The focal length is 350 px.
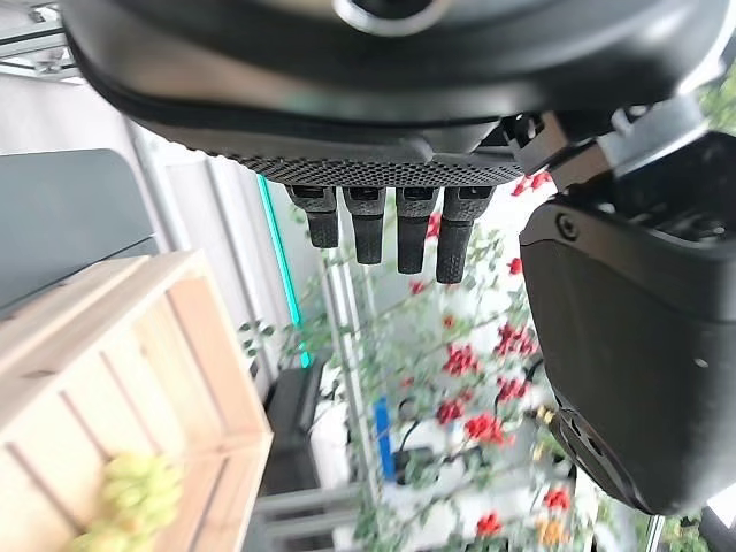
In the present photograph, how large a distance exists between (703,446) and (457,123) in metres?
0.076

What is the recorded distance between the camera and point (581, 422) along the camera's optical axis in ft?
0.300

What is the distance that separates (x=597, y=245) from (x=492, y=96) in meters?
0.036

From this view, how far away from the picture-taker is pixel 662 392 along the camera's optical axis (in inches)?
2.58

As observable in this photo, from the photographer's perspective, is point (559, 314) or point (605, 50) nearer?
point (605, 50)

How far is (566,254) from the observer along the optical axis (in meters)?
0.074

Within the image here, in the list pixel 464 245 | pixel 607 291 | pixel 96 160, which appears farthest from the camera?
pixel 96 160

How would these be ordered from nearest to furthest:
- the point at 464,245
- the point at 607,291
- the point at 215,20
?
the point at 215,20
the point at 607,291
the point at 464,245

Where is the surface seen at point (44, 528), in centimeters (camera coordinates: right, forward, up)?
(-33.3, 33.1, -23.6)

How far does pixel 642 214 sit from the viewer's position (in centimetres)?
6.4

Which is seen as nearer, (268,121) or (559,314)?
(268,121)

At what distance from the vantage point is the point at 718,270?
0.179ft

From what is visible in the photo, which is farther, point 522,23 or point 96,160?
point 96,160

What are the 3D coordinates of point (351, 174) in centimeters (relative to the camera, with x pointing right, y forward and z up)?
(-0.8, 8.6, 2.8)

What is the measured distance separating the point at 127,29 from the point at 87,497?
20.42 inches

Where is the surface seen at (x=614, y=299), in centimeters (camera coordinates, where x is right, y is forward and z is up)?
(4.4, 6.7, -0.2)

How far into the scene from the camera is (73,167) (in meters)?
0.439

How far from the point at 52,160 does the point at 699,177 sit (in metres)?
0.585

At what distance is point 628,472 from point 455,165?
3.25 inches

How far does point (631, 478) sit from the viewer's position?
0.268 feet

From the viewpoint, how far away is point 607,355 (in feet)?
0.240

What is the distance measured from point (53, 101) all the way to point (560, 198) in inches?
55.51

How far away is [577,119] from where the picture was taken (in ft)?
0.192
